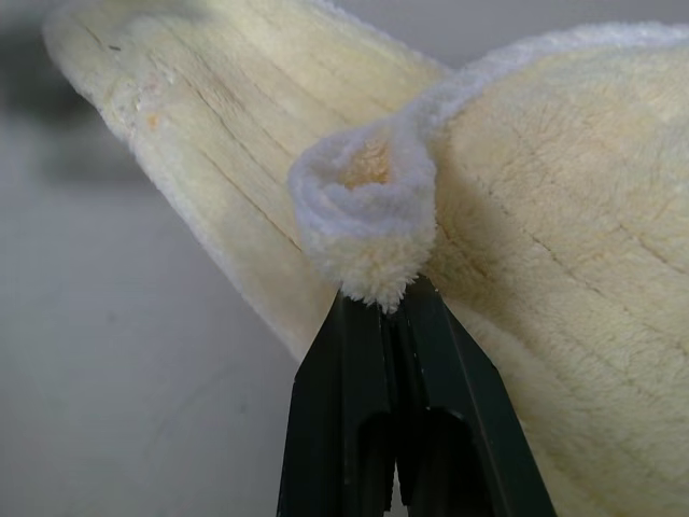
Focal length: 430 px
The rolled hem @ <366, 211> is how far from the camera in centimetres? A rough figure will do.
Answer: Approximately 7 centimetres.
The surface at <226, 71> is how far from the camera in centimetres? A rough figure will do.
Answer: Approximately 15 centimetres.
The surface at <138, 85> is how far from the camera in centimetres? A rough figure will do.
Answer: Approximately 15 centimetres.
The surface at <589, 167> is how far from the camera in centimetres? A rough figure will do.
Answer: Approximately 9 centimetres.
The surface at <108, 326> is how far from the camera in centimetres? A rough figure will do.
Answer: Approximately 14 centimetres.
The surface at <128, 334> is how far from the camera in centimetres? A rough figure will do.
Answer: Approximately 14 centimetres.
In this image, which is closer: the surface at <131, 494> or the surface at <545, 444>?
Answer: The surface at <545, 444>.
